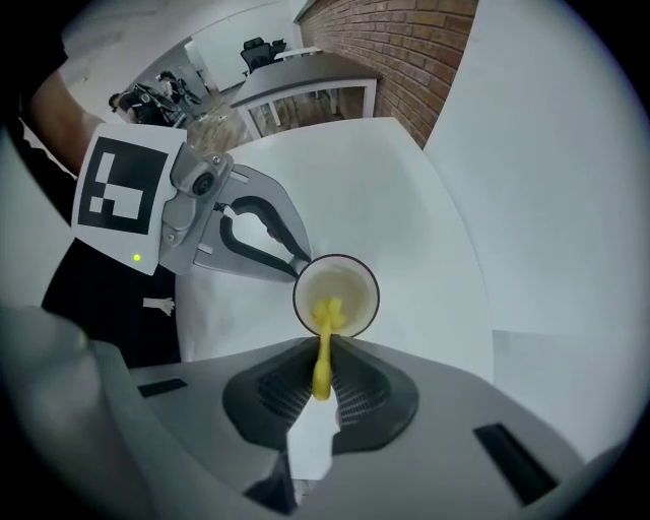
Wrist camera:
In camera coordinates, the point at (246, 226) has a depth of 10.6in.
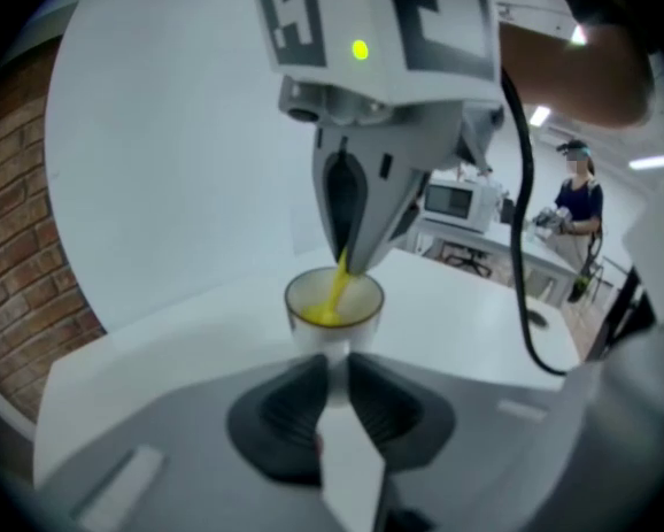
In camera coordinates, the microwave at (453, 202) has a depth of 30.5in.
